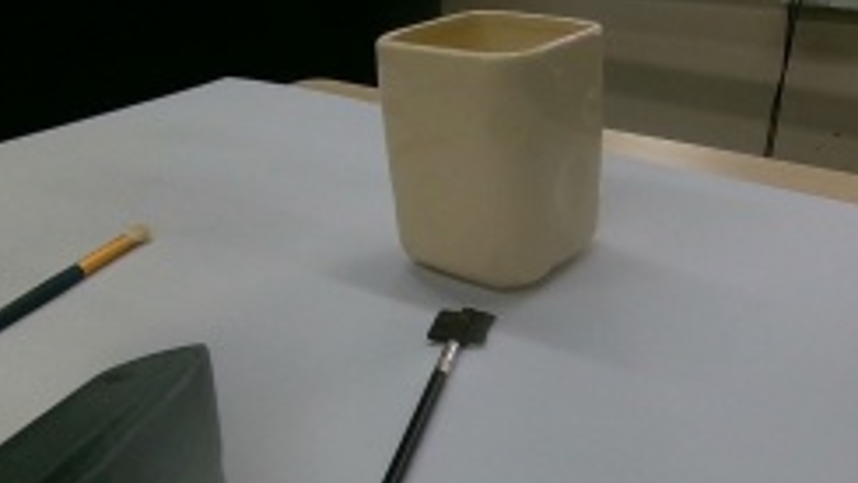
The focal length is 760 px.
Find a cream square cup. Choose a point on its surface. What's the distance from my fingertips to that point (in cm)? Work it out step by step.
Where the fingertips would meet: pixel (580, 364), depth ≈ 11.2 cm
Cream square cup: pixel (488, 75), depth ≈ 30.0 cm
Forward = object depth − fingertip depth = 30.0 − 11.2 = 18.8 cm
Right of the fingertips ≈ -2.1 cm
Down from the fingertips ≈ -10.3 cm
Distance = √(forward² + right² + down²) = √(18.8² + (-2.1)² + (-10.3)²) = 21.5 cm
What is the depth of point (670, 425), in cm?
27.4
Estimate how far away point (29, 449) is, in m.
0.07
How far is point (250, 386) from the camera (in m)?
0.30
